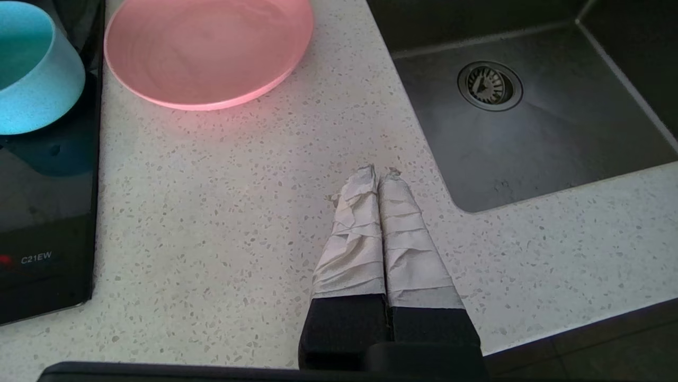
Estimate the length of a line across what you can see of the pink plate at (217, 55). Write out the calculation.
Actual size ≈ 18.5 cm
Edge pixels: (105, 55), (302, 55)
Apparent size = 302 - 105 = 197 px
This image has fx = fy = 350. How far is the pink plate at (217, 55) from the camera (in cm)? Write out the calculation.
Distance = focal length * actual size / apparent size = 350 * 18.5 / 197 = 32.9 cm
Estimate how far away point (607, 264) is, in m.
0.266
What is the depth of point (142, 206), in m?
0.285
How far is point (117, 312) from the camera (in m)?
0.248
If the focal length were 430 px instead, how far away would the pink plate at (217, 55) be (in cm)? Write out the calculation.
Distance = focal length * actual size / apparent size = 430 * 18.5 / 197 = 40.4 cm
